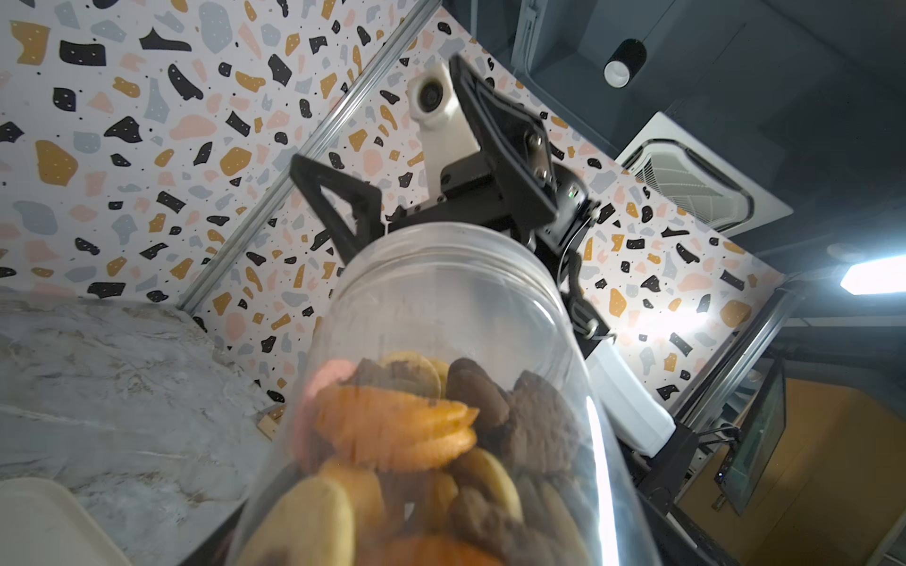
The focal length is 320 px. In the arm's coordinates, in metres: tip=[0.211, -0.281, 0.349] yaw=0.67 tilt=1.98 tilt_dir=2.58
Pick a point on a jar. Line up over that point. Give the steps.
Jar: pixel (445, 454)
Where the gripper would land: below the picture
Gap right in the picture ≈ -0.014 m
Gap up in the picture ≈ -0.041 m, after correcting for the viewing angle (in raw pixels, the point is above the landing spot)
Picture right, in the arm's axes = (cos(yaw), sin(yaw)) = (cos(0.67), sin(0.67)) = (0.784, 0.621)
Picture up, in the arm's axes = (-sin(yaw), cos(yaw)) = (-0.621, 0.784)
Move = gap right × picture right + gap up × picture up = -0.014 × (0.784, 0.621) + (-0.041) × (-0.621, 0.784) = (0.014, -0.041) m
New position = tip + move = (0.211, -0.281) + (0.014, -0.041) = (0.225, -0.322) m
Length of the move = √(0.014² + (-0.041)²) = 0.043 m
Lined up before moving (within 0.02 m)? 0.043 ≥ 0.02, so no
